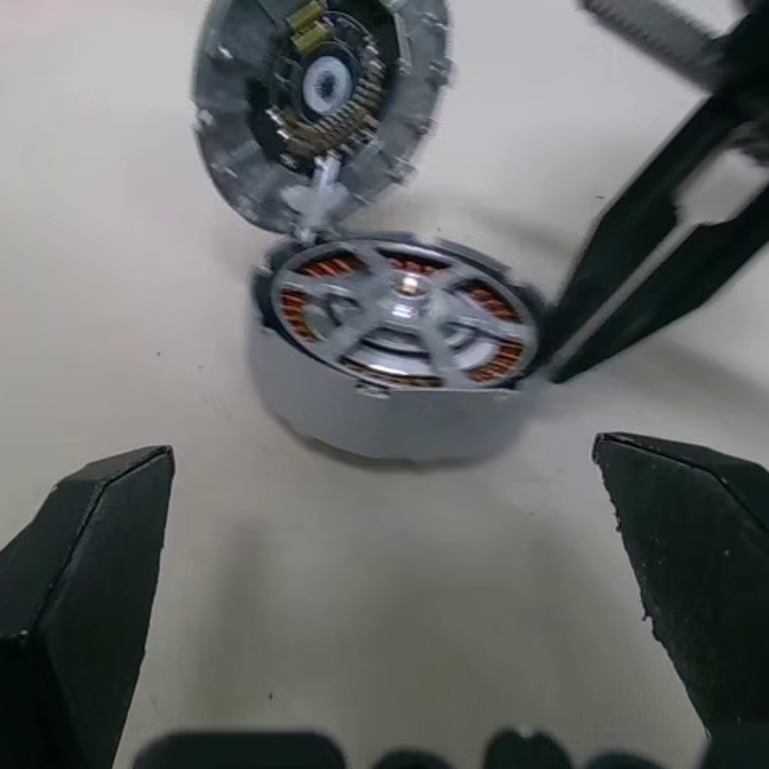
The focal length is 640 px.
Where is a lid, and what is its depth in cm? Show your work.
Position in the image: (316, 92)
Opposite edges: (197, 116), (431, 116)
Size in the image = 431 − 197 = 234 px
Physical size ≈ 6.7 cm
Distance from the camera = focal length × physical size / size in the image = 640 × 6.7 / 234 = 18.3 cm
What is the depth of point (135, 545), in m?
0.084
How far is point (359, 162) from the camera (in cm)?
18.7
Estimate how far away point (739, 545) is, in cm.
7.0
